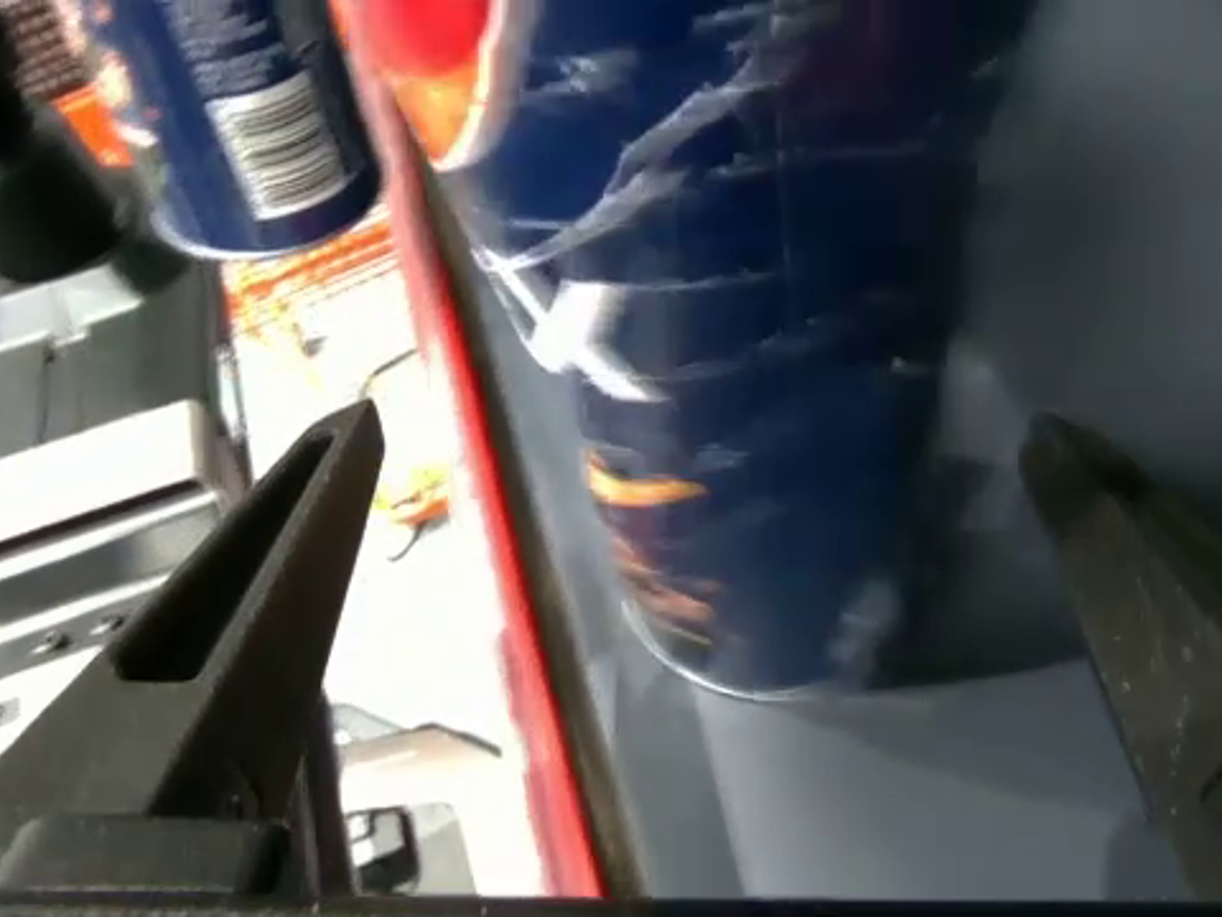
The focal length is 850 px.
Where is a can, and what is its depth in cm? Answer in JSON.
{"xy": [220, 72], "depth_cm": 20.7}
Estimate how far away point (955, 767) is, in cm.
17.7
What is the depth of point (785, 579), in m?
0.13
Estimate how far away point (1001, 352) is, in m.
0.23
